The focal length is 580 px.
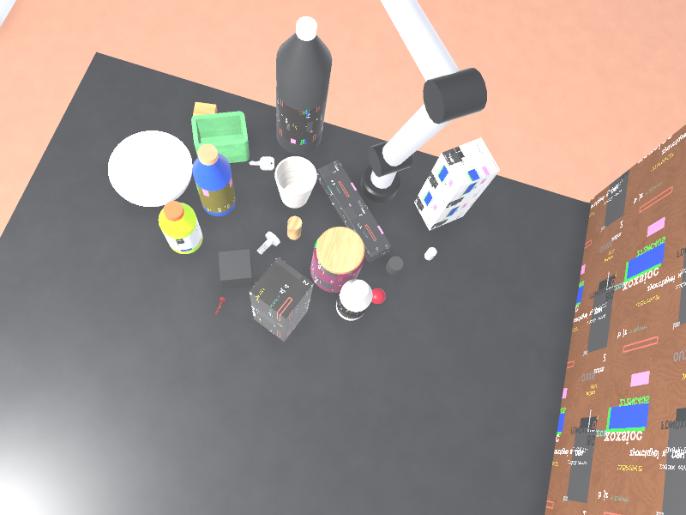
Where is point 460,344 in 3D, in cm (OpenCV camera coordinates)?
(20.9, 15.6, 103.9)

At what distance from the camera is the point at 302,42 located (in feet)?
2.809

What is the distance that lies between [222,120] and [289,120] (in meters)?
0.136

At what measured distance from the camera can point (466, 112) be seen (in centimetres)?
71.1

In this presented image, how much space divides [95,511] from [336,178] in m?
0.674

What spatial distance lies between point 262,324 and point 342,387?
6.86 inches

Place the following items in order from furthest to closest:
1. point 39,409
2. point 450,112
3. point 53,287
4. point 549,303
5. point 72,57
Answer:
point 72,57 → point 549,303 → point 53,287 → point 39,409 → point 450,112

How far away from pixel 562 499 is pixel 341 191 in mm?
630

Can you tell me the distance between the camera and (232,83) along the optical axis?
6.798 feet

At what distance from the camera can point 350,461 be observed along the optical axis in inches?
37.72

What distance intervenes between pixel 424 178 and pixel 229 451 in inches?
24.12

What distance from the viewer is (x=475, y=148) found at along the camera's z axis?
93.8 centimetres

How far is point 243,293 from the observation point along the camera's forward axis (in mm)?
1026

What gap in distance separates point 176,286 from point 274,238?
19.1 centimetres

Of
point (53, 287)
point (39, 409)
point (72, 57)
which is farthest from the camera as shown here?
point (72, 57)

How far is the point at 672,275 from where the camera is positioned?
80.9cm

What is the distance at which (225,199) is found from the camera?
3.305 ft

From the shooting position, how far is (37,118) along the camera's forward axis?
1951mm

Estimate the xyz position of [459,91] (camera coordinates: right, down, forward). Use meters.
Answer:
(0.138, -0.197, 0.692)

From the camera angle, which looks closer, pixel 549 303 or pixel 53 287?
pixel 53 287

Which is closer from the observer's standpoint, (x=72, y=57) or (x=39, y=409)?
(x=39, y=409)

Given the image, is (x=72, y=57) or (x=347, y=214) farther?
(x=72, y=57)

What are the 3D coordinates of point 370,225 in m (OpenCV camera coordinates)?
(0.049, -0.058, 1.051)
